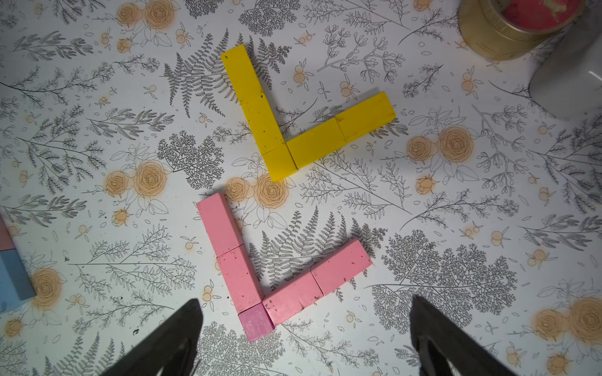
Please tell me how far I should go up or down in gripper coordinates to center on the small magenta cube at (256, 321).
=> 13.2 cm down.
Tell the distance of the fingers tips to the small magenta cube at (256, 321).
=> About 16.3 cm.
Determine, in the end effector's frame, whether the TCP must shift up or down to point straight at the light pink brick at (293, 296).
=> Down.
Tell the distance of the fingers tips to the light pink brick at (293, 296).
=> About 14.4 cm.
